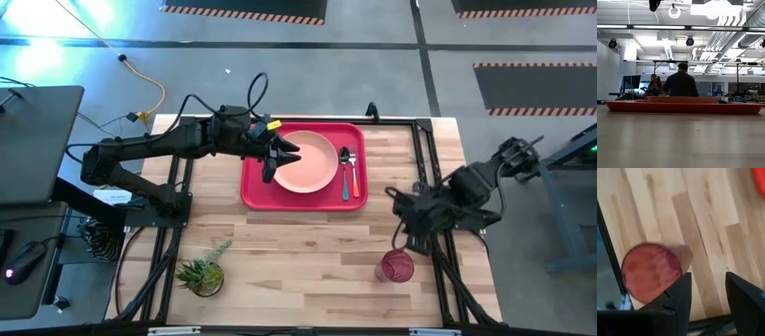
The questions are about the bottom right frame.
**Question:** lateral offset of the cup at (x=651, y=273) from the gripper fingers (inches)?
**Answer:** left 3 inches

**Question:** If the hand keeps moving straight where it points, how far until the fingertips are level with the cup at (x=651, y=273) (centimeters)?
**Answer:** 10 centimeters

